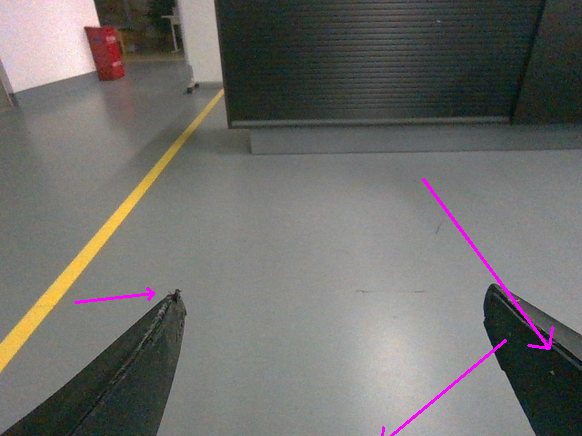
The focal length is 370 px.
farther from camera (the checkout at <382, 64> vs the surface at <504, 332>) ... checkout at <382, 64>
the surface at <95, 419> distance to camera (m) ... 0.063
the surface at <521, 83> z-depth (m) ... 1.679
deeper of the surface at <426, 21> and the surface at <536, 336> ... surface at <426, 21>
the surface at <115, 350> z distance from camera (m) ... 0.078
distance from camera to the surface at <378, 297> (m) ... 0.916
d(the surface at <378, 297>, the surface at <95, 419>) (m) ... 0.896
